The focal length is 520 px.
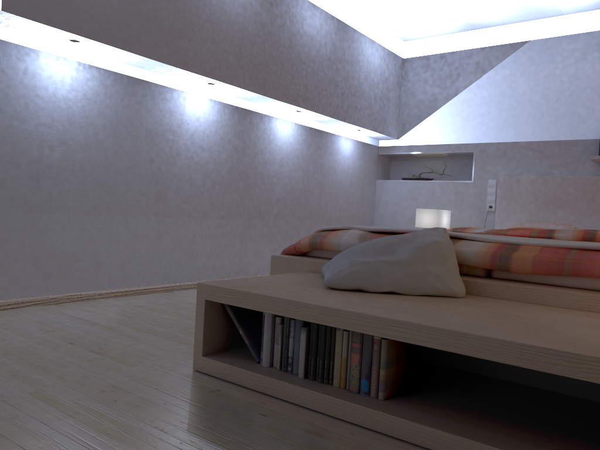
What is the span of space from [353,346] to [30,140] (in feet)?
6.72

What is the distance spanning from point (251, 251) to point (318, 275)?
1.86 metres

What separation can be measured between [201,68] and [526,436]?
107 inches

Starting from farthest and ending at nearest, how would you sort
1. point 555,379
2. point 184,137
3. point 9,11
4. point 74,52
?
point 184,137, point 74,52, point 9,11, point 555,379

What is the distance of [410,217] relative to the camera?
5.28m

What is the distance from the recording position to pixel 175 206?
11.1 ft

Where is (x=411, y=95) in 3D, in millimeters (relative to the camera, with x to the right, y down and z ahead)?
(1137, -1322, 5294)

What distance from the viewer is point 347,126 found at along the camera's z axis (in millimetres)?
4771

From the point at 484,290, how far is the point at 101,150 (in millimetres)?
2198

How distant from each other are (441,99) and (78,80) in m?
3.48

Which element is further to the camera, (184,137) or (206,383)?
(184,137)

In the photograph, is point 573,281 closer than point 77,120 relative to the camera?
Yes

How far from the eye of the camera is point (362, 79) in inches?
187

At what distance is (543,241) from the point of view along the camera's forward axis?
200cm

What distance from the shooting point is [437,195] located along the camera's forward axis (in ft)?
16.8

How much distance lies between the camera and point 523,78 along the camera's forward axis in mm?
4645

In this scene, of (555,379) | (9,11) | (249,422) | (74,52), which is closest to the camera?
(249,422)

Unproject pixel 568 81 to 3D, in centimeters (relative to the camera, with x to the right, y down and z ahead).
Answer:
(228, -122, 443)

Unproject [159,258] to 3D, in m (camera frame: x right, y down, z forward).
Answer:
(-0.90, 0.21, 3.32)

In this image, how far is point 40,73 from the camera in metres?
2.65

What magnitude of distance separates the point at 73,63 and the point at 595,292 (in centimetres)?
267

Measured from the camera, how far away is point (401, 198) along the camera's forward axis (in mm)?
5341

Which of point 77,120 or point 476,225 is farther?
point 476,225
